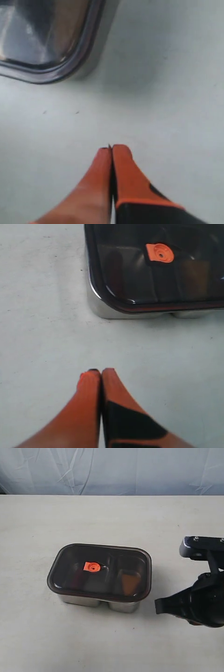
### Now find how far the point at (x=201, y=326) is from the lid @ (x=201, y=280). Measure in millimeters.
88

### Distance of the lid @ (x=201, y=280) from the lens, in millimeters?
301

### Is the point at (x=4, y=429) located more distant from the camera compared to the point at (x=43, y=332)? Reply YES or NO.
NO

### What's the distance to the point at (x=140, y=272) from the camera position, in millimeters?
265

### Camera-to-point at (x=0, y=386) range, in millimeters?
253

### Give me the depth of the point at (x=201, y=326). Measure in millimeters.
364

